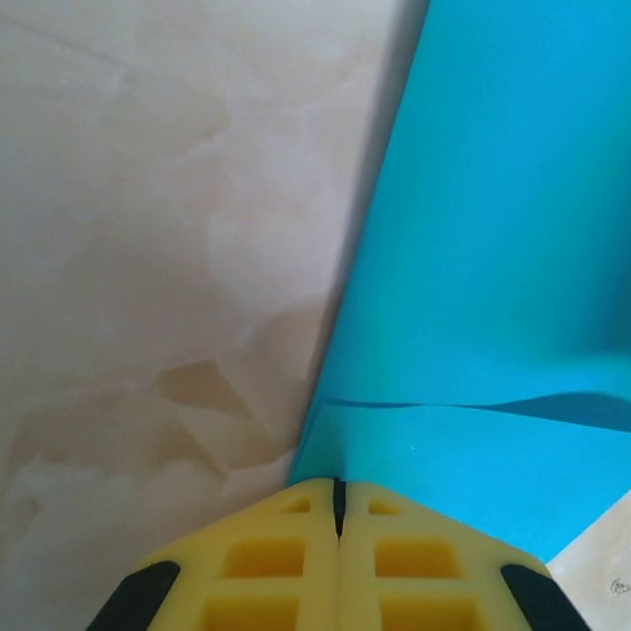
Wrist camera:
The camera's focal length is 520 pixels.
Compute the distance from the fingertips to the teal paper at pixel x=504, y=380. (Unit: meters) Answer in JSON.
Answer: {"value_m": 0.043}
